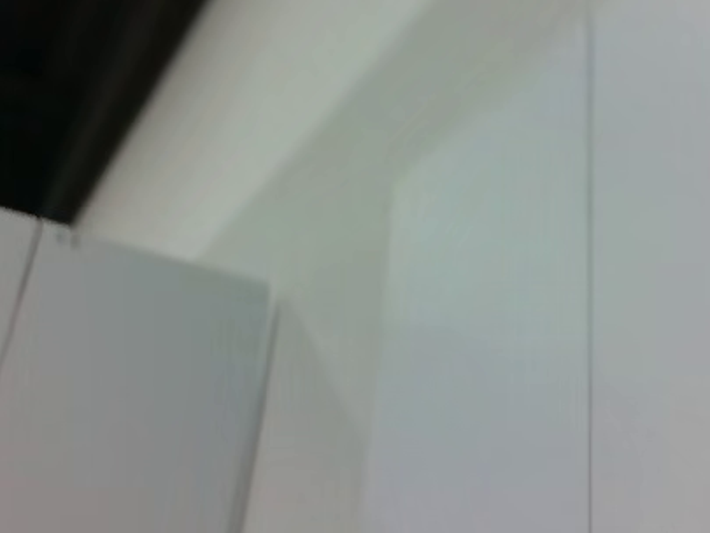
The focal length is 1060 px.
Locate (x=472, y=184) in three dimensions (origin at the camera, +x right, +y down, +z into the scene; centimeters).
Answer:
(12.2, -8.5, 109.9)

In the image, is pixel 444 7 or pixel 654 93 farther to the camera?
pixel 444 7

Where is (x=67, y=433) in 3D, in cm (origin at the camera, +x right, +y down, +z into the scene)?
(-38.3, 22.3, 144.4)

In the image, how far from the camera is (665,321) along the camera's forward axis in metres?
0.758

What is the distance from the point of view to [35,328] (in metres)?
1.485

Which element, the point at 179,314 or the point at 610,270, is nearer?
the point at 610,270

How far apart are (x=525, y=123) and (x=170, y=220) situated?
147.8 cm

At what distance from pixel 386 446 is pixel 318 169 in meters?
0.569

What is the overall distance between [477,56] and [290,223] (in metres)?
0.543

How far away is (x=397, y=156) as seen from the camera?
4.293ft

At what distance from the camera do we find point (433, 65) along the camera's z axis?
127.8 cm

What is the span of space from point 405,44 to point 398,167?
0.189 metres

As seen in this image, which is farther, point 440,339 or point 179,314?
point 179,314

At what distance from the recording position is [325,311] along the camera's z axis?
1.396 metres

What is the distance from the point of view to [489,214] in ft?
3.427

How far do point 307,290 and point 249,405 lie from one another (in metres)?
0.201

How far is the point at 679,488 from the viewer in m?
0.703

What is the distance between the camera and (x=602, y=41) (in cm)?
93.5

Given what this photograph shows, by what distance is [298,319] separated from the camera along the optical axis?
1.481m

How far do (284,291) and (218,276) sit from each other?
0.380ft

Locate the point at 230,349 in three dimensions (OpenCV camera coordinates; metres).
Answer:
(-0.183, 0.123, 1.574)
